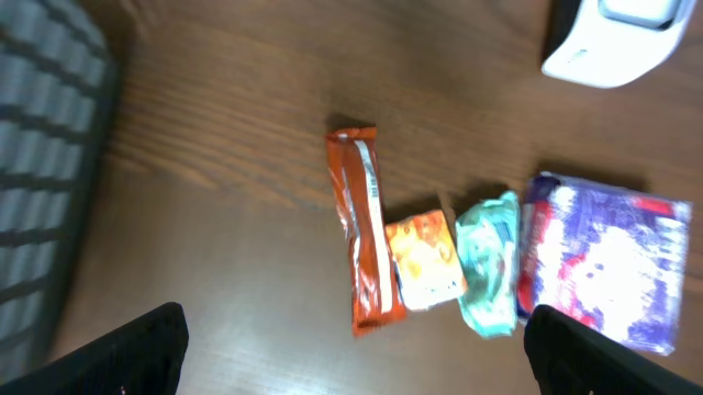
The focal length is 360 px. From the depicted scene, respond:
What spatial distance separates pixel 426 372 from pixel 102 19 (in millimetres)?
437

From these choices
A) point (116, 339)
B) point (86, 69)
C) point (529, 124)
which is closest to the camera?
point (116, 339)

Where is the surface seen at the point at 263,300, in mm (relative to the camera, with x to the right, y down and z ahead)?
(-81, 91, 316)

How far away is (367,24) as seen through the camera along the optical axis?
342 mm

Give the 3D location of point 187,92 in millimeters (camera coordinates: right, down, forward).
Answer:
(-152, -96, 323)

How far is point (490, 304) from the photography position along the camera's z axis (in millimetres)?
290

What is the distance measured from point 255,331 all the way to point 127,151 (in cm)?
19.6

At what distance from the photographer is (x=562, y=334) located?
0.080 metres

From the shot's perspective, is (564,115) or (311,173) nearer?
(311,173)

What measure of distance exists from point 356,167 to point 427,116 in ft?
0.304

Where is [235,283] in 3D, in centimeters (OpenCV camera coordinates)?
(-10.5, 7.6, 31.5)

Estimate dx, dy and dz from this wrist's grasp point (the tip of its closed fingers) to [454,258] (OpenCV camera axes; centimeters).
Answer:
(8.5, 1.7, 20.4)

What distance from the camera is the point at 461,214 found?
33.8 centimetres

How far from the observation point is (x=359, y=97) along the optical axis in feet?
1.105

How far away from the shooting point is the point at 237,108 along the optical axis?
1.069ft

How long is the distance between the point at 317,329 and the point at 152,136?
0.748 ft

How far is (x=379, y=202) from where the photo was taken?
305mm

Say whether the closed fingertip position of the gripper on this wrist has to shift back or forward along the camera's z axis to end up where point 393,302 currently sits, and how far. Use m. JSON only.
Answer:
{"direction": "forward", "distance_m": 0.208}

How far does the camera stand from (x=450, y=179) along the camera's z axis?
1.112ft

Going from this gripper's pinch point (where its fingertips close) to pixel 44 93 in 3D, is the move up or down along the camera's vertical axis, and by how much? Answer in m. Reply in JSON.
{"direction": "up", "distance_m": 0.098}

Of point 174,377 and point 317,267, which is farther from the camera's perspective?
point 317,267

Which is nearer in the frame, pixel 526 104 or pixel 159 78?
pixel 159 78

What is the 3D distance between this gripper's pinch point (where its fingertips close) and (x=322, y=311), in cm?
23.7

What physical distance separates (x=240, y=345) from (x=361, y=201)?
16.6 centimetres

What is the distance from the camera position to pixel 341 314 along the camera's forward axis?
321 millimetres

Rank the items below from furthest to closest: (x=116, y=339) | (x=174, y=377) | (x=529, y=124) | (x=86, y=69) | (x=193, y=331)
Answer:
(x=529, y=124)
(x=193, y=331)
(x=86, y=69)
(x=174, y=377)
(x=116, y=339)

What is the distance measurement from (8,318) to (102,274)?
78 mm
